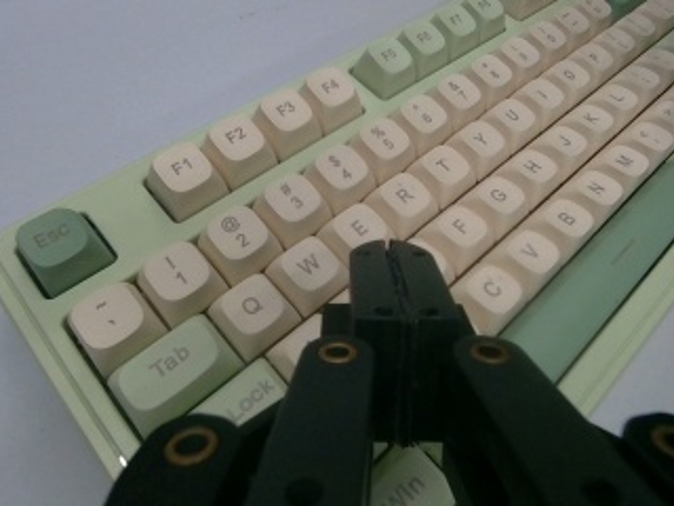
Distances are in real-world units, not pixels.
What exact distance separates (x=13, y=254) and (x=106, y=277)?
2.6 centimetres

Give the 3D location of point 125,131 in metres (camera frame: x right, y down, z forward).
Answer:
(-0.089, -0.051, 0.192)

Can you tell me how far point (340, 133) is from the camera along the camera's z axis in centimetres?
15.5

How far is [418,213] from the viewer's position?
0.452 ft

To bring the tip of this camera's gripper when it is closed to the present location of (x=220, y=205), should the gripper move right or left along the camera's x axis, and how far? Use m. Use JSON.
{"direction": "left", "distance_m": 0.045}

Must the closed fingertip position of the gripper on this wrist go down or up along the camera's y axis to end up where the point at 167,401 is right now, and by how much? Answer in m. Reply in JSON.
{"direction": "down", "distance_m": 0.026}

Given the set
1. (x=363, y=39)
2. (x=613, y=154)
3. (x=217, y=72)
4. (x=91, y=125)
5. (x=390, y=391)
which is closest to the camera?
(x=390, y=391)

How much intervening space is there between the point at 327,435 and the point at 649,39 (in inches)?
9.12

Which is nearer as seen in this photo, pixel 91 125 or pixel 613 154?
pixel 613 154

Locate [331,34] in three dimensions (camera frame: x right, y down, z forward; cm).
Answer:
(-0.3, -11.3, 23.5)

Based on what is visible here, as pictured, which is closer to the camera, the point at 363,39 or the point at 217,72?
the point at 217,72

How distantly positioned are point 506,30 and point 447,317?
0.172 metres

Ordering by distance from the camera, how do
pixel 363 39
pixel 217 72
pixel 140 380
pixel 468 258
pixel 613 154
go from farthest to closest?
pixel 363 39, pixel 217 72, pixel 613 154, pixel 468 258, pixel 140 380

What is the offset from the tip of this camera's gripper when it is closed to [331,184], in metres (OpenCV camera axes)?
(-0.012, -0.028, 0.023)

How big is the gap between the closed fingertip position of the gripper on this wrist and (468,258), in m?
0.034

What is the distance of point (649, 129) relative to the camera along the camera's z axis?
0.165m

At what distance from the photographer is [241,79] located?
21.3 centimetres

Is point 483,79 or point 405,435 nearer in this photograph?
point 405,435

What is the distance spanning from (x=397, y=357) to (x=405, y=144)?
91 millimetres

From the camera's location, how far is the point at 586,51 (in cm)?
18.6

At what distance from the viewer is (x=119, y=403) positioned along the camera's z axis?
109mm

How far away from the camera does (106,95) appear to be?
0.202 metres

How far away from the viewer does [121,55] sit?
0.717 ft

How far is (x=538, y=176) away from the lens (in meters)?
0.148

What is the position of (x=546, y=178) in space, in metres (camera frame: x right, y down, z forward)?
(0.068, -0.024, 0.148)

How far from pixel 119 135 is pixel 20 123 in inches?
1.68

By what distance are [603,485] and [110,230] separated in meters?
0.127
